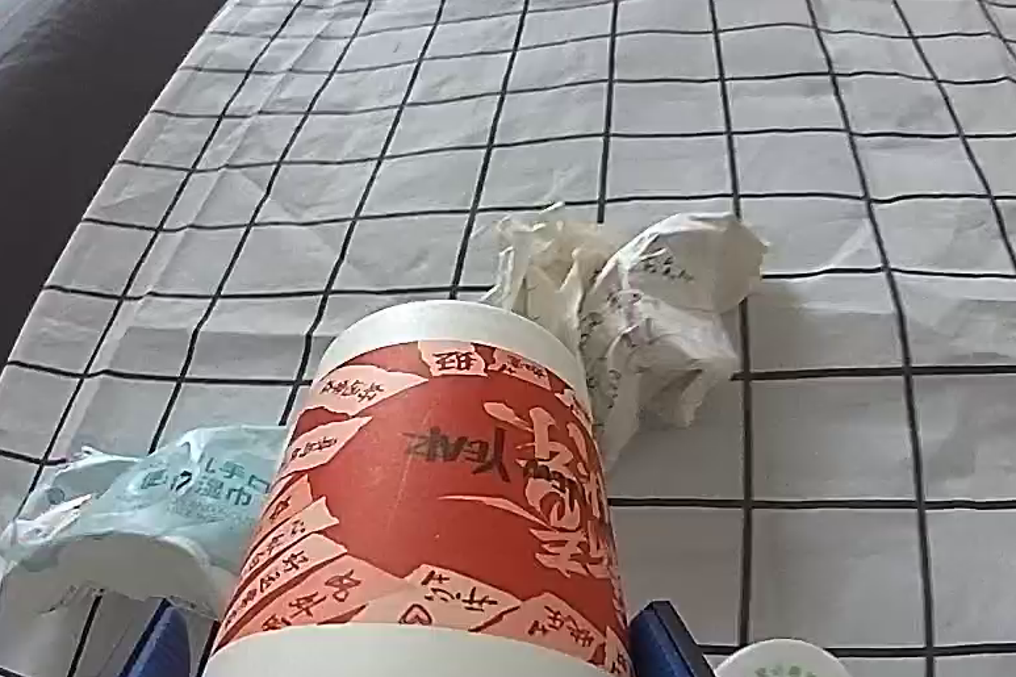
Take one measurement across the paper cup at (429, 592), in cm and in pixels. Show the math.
Physical span ≈ 5.5 cm
Endpoints: (218, 632), (614, 558)
Span in pixels = √((614 - 218)² + (632 - 558)²) = 403 px
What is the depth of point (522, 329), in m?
0.13
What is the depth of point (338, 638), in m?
0.09
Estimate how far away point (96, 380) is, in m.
0.29
